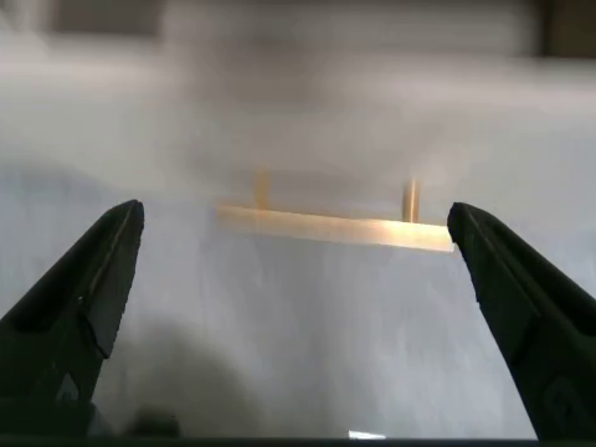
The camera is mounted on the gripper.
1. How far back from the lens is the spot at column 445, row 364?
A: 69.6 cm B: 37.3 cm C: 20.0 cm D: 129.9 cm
A
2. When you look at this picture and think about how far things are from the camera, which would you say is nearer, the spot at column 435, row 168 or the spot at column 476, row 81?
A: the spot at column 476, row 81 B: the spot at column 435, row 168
A
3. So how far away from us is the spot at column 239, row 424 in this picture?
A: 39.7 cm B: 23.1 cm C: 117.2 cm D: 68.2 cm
D
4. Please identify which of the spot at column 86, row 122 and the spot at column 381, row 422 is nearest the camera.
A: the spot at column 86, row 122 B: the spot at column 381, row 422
A
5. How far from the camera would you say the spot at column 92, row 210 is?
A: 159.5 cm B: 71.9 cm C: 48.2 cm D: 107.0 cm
B
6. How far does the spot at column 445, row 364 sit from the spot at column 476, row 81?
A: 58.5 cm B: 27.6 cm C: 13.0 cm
A
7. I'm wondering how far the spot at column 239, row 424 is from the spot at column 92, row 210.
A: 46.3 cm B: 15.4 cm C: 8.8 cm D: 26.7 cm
A
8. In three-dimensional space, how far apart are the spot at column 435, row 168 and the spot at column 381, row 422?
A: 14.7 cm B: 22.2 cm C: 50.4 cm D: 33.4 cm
C
